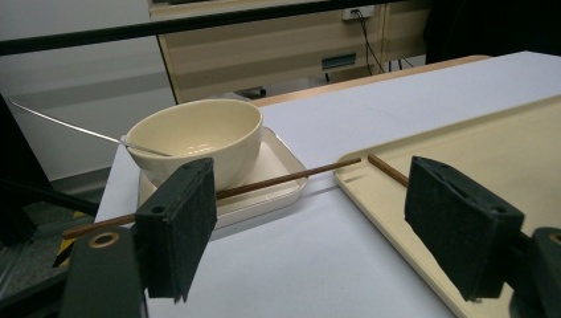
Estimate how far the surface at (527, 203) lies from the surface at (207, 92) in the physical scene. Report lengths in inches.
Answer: 55.3 in
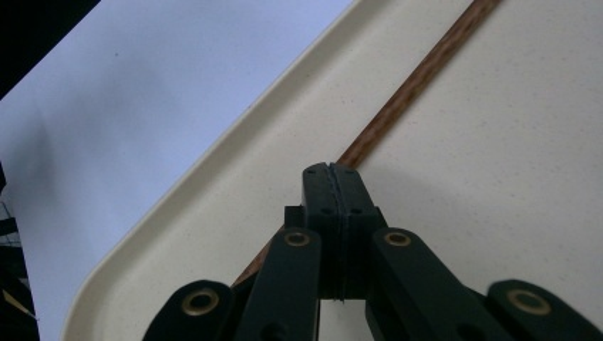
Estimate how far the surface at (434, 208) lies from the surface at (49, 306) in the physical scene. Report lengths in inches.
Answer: 7.6 in
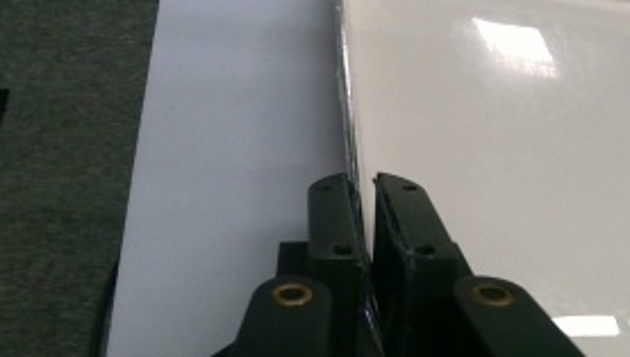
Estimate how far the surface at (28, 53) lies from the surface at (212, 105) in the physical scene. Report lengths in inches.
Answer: 35.9 in
